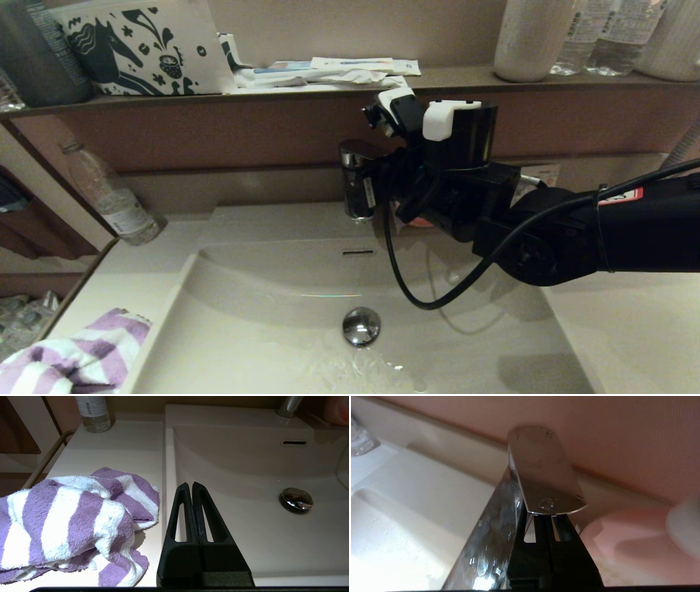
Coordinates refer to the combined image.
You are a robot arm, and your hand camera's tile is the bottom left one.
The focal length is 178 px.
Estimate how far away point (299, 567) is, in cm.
28.2
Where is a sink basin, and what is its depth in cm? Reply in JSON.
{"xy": [245, 523], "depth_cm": 33.5}
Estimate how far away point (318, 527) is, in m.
0.346
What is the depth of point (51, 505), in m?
0.187
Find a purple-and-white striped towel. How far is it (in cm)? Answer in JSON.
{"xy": [76, 515], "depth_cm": 18.3}
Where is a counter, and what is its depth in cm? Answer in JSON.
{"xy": [114, 450], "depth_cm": 39.3}
